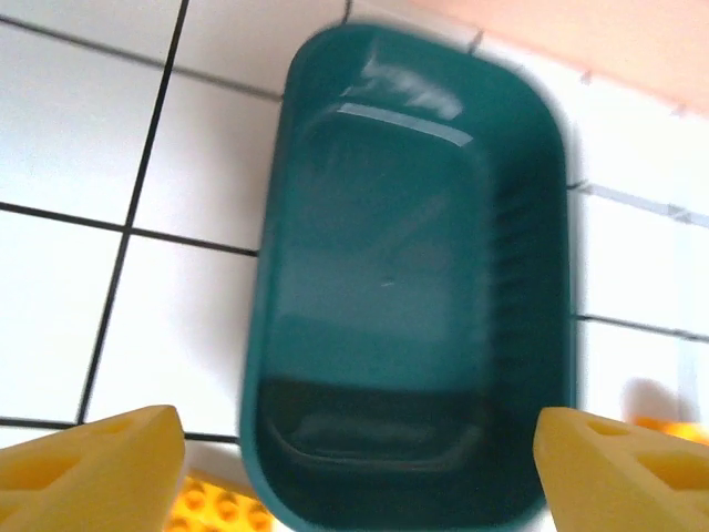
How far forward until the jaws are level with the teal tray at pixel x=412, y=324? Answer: That'd be 15.6 cm.
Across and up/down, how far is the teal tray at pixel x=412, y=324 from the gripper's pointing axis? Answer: It's 3.4 cm right and 7.7 cm down.
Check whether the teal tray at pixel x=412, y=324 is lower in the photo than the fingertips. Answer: No.
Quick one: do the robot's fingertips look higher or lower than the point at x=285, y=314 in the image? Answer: In the image, the robot's fingertips appear lower than the point at x=285, y=314.
